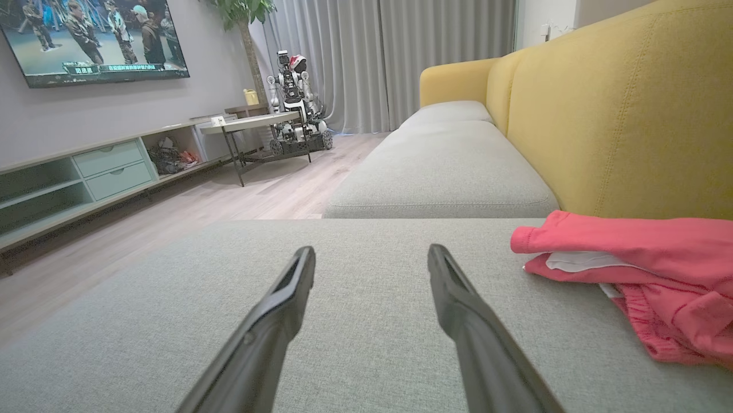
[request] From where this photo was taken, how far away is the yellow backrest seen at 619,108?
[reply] 0.46 metres
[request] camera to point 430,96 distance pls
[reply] 2.67 metres
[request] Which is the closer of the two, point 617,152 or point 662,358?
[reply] point 662,358
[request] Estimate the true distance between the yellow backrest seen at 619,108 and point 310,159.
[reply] 2.53 metres
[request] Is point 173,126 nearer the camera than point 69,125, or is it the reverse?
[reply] point 69,125
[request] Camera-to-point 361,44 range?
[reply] 3.57 metres
